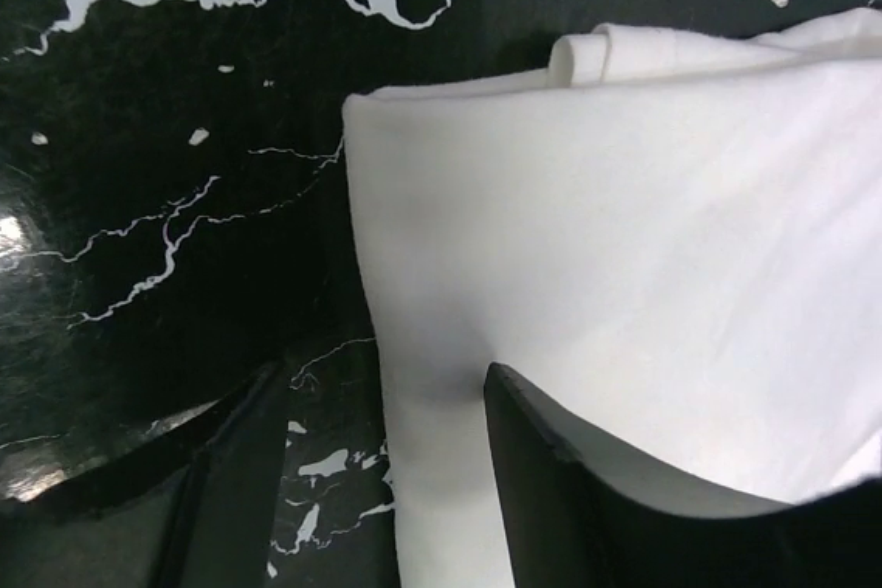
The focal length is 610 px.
How much space is there between your fingertips and the white cloth seen at (639, 222)? Round it. Write numbers in words.
Eight centimetres.
